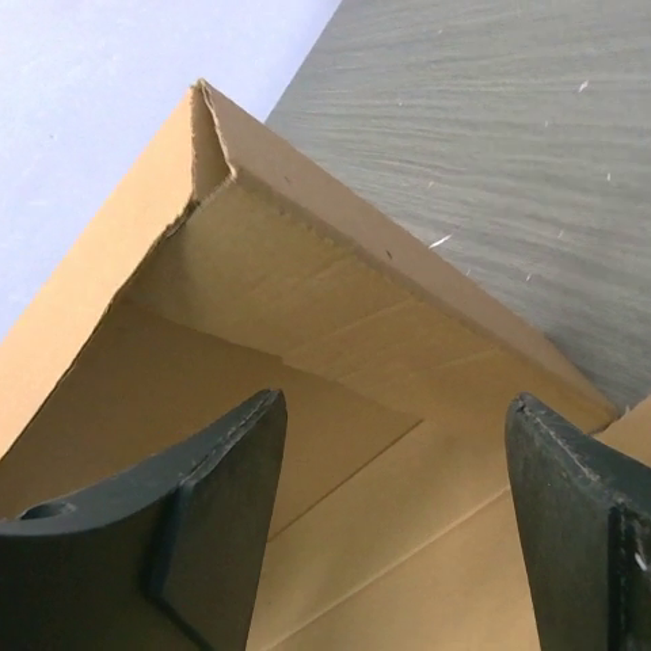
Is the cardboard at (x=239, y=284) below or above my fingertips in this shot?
The cardboard at (x=239, y=284) appears above the fingertips in the shot.
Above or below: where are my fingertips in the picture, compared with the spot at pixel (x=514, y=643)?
In the picture, the fingertips are above the spot at pixel (x=514, y=643).
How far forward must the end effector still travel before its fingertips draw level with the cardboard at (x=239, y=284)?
I'd say 2.0 cm.
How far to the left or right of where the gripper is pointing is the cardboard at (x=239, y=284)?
About 3.7 cm to the left.
